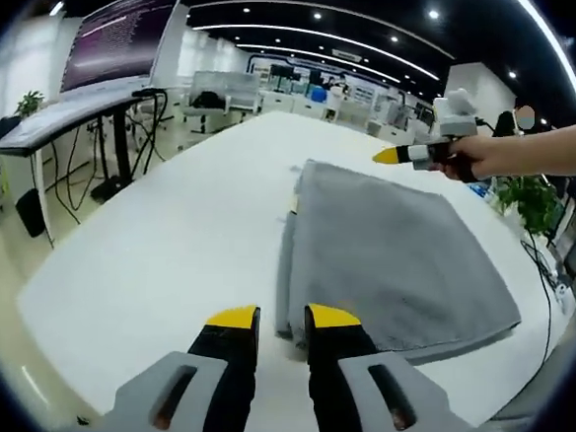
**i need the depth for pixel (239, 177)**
12.0 inches

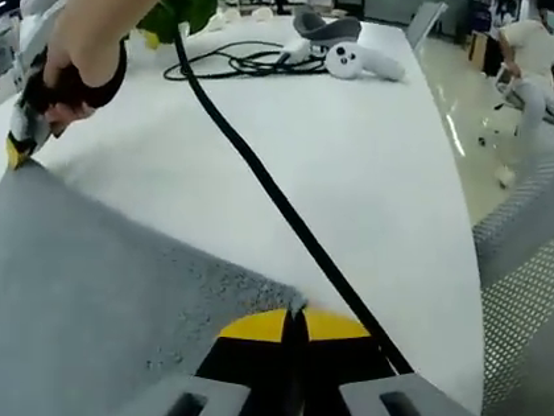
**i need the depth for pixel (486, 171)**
61.1 inches

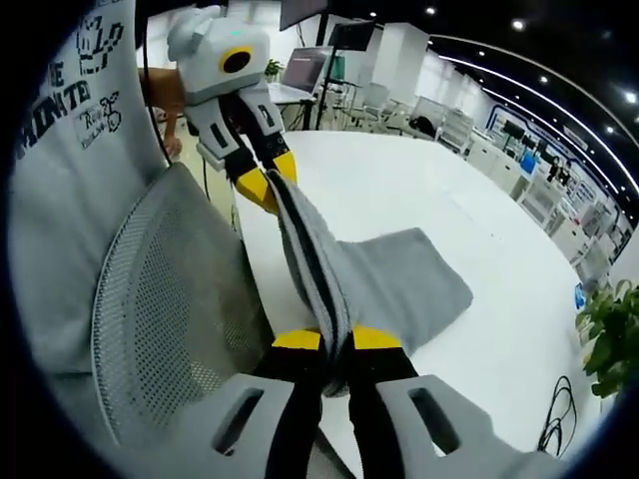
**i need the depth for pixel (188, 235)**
7.6 inches

